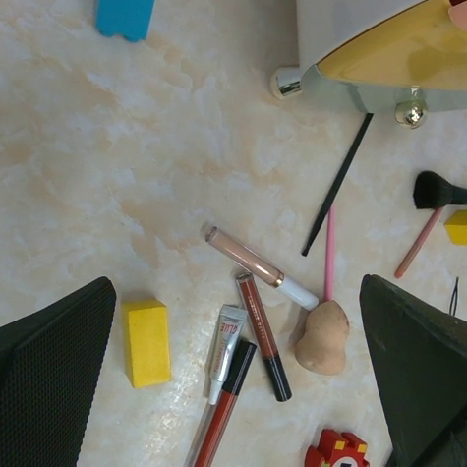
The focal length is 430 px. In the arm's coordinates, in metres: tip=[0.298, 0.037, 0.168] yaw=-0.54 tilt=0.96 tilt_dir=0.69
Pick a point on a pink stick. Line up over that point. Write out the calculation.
Pink stick: pixel (329, 230)
Going straight down, the gripper lands at: (139, 263)
Error right in the picture ≈ 0.156 m
Error up in the picture ≈ 0.024 m
Picture right, in the arm's axes = (cos(yaw), sin(yaw)) = (cos(-0.54), sin(-0.54)) = (0.858, -0.514)
Picture up, in the arm's axes = (-sin(yaw), cos(yaw)) = (0.514, 0.858)
Move = error right × picture right + error up × picture up = 0.156 × (0.858, -0.514) + 0.024 × (0.514, 0.858) = (0.146, -0.060) m
Target = tip + move = (0.298, 0.037) + (0.146, -0.060) = (0.444, -0.023) m
Length of the move = √(0.146² + (-0.060)²) = 0.158 m
Lined up before moving (within 0.02 m)? 0.158 ≥ 0.02, so no
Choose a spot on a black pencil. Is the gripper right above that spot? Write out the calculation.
Black pencil: pixel (361, 132)
Going straight down, the gripper lands at: (139, 263)
Error right in the picture ≈ 0.184 m
Error up in the picture ≈ 0.108 m
Picture right, in the arm's axes = (cos(yaw), sin(yaw)) = (cos(-0.54), sin(-0.54)) = (0.858, -0.514)
Picture up, in the arm's axes = (-sin(yaw), cos(yaw)) = (0.514, 0.858)
Move = error right × picture right + error up × picture up = 0.184 × (0.858, -0.514) + 0.108 × (0.514, 0.858) = (0.213, -0.002) m
Target = tip + move = (0.298, 0.037) + (0.213, -0.002) = (0.511, 0.035) m
Length of the move = √(0.213² + (-0.002)²) = 0.213 m
Lined up (within 0.02 m)? 0.213 ≥ 0.02, so no
